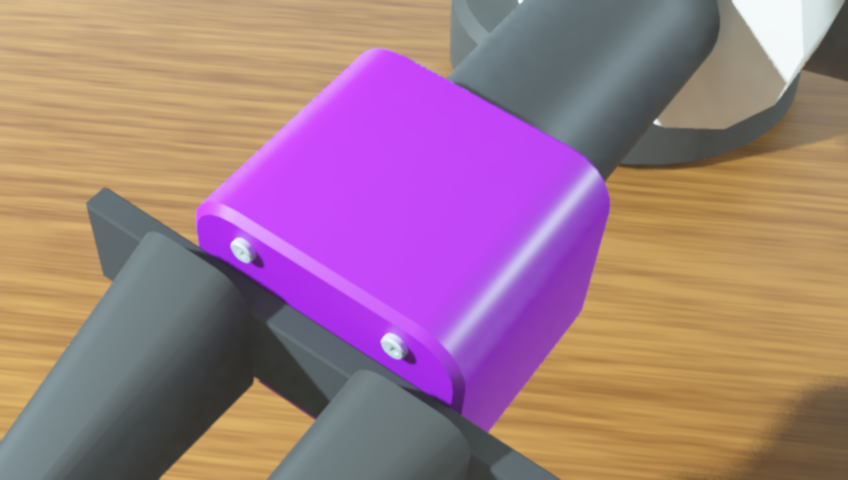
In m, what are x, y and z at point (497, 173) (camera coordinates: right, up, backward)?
(0.014, 0.012, -0.239)

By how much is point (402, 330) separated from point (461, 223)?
2.5 cm

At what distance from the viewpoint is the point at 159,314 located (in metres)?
0.228

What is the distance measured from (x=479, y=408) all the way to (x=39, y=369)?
197 mm

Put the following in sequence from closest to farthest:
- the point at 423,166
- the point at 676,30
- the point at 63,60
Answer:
the point at 423,166 → the point at 676,30 → the point at 63,60

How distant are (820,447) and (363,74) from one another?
0.649 feet

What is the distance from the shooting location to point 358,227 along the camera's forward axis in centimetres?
22.9

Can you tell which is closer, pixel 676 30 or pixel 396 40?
pixel 676 30

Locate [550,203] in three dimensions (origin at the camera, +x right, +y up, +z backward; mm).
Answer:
(23, 7, -236)

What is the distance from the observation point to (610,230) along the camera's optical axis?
44.0cm

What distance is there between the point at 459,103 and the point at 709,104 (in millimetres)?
99

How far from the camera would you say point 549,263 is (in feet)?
0.769

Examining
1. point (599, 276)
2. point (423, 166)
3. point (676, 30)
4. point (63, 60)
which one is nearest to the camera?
point (423, 166)

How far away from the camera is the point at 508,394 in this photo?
10.07 inches

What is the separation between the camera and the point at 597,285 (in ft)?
1.378

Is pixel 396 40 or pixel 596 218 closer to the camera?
pixel 596 218

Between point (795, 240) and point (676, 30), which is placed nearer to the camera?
point (676, 30)

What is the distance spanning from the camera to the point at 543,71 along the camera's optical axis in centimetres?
26.6

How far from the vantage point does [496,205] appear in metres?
0.234

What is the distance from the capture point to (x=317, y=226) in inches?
9.01

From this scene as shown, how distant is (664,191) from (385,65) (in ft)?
0.730

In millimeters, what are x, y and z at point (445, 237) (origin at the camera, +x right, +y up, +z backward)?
(4, 0, -229)

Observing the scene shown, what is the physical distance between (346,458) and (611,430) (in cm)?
17.7
